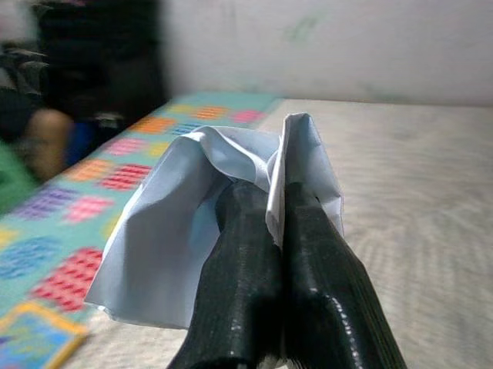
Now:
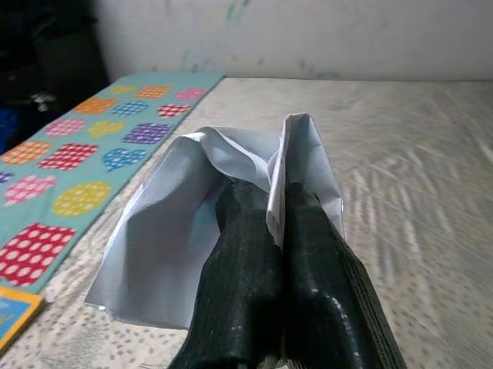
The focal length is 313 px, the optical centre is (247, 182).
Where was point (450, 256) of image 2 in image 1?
out of view
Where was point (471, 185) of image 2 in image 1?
out of view
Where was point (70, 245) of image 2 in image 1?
hidden
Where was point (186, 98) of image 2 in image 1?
[240, 120]
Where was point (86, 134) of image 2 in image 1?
[146, 154]
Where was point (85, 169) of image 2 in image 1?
hidden
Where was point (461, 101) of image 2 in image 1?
out of view
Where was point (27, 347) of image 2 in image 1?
out of view
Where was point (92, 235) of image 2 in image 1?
hidden
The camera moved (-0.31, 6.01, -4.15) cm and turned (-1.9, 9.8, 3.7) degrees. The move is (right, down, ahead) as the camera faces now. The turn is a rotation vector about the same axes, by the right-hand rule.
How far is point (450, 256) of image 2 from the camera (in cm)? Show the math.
Match in image 1: out of view, so can't triangulate
Depth ~ 57.3 cm
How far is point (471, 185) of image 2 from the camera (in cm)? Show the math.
Match in image 1: out of view, so can't triangulate
Depth ~ 73.9 cm
